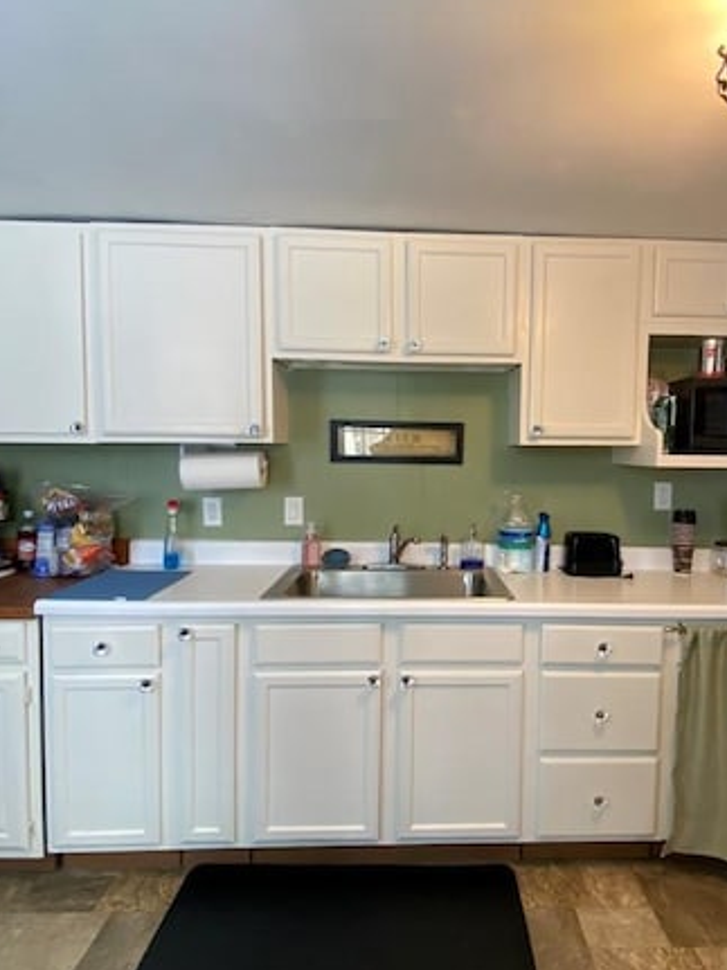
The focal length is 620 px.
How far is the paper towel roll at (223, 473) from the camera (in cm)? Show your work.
Endpoints: (177, 472), (267, 470)
True size ≈ 34.9 cm
Apparent size = √((267 − 177)² + (472 − 470)²) = 90 px
Depth = focal length × true size / apparent size = 620 × 34.9 / 90 = 240.4 cm
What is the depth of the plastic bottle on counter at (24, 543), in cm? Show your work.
Endpoints: (26, 508), (26, 571)
True size ≈ 24.7 cm
Apparent size = 571 − 508 = 63 px
Depth = focal length × true size / apparent size = 620 × 24.7 / 63 = 243.1 cm
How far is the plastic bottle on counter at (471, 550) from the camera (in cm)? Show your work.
Endpoints: (472, 525), (471, 569)
True size ≈ 18.4 cm
Apparent size = √((472 − 471)² + (569 − 525)²) = 44 px
Depth = focal length × true size / apparent size = 620 × 18.4 / 44 = 259.3 cm
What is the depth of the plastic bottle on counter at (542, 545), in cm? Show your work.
Endpoints: (544, 511), (542, 572)
True size ≈ 25.3 cm
Apparent size = √((544 − 542)² + (572 − 511)²) = 61 px
Depth = focal length × true size / apparent size = 620 × 25.3 / 61 = 257.1 cm
